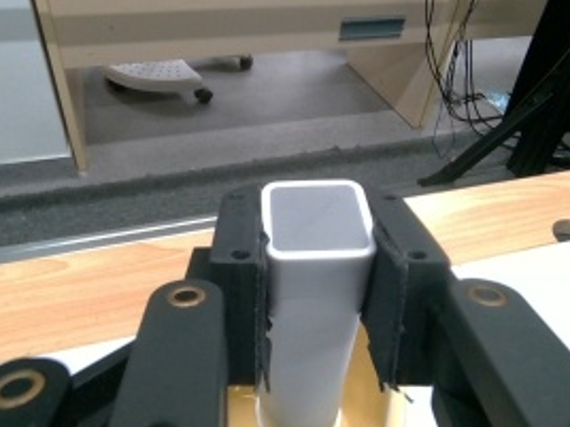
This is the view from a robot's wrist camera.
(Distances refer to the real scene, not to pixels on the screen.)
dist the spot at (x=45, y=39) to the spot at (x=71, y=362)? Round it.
Taking depth into account, the spot at (x=45, y=39) and the spot at (x=71, y=362) are 3 feet apart.
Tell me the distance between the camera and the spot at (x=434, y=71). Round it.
By my estimate, the spot at (x=434, y=71) is 5 feet from the camera.
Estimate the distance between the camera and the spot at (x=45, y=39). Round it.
From the lens, the spot at (x=45, y=39) is about 4 feet away.
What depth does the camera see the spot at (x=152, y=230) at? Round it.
The spot at (x=152, y=230) is at a depth of 4 feet.
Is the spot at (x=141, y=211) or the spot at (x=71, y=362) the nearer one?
Depth-wise, of the spot at (x=141, y=211) and the spot at (x=71, y=362), the nearer is the spot at (x=71, y=362).
